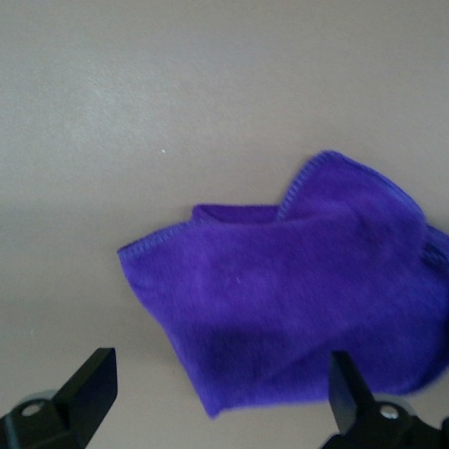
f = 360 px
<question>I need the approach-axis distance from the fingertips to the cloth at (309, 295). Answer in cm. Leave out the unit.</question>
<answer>3.2</answer>
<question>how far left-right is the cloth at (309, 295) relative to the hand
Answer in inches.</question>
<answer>right 1.7</answer>
